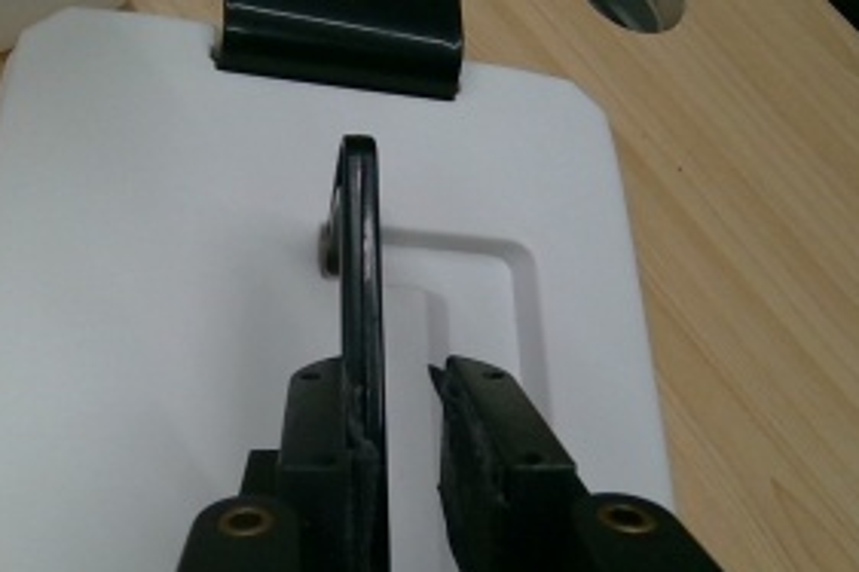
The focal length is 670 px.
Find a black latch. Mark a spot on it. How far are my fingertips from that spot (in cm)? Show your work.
Where the fingertips would meet: at (393, 405), depth: about 11.2 cm
Black latch: at (337, 41), depth: about 18.9 cm
Forward = object depth - fingertip depth = 18.9 - 11.2 = 7.7 cm
Right of the fingertips: about -1.0 cm
Down from the fingertips: about -9.9 cm
Total distance = sqrt(forward^2 + right^2 + down^2) = sqrt(7.7^2 + (-1.0)^2 + (-9.9)^2) = 12.6 cm
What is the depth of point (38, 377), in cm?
15.6
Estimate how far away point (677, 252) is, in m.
0.23
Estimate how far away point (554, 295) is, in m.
0.20
